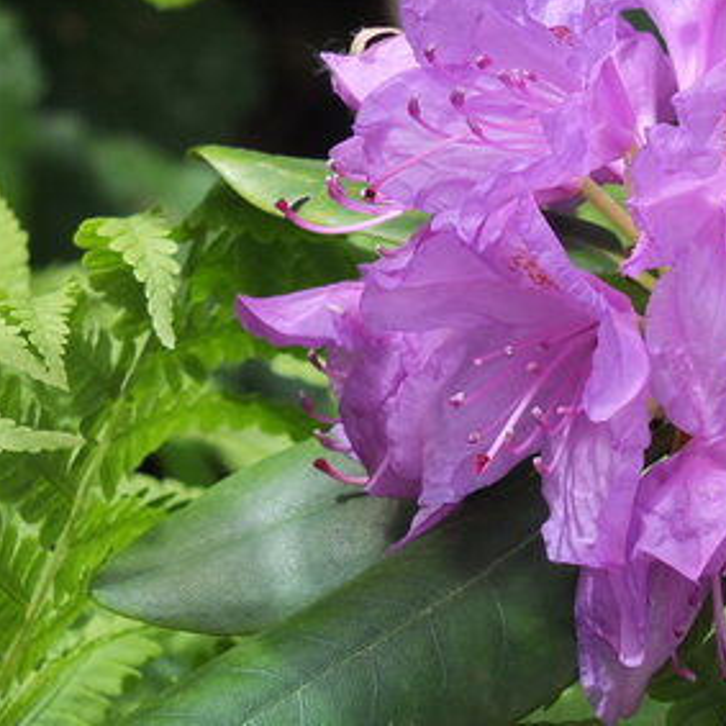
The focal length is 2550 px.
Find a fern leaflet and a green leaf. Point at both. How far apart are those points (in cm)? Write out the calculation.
Fern leaflet: at (134, 265), depth ≈ 43.3 cm
Green leaf: at (252, 547), depth ≈ 41.7 cm
Difference across the image ≈ 5.1 cm
Depth difference = 43.3 - 41.7 = 1.6 cm
Straight-line distance = √(difference across the image² + depth difference²) = √(5.1² + 1.6²) = 5.3 cm
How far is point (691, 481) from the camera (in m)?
0.379
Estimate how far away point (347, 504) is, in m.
0.424
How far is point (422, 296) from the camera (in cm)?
38.2
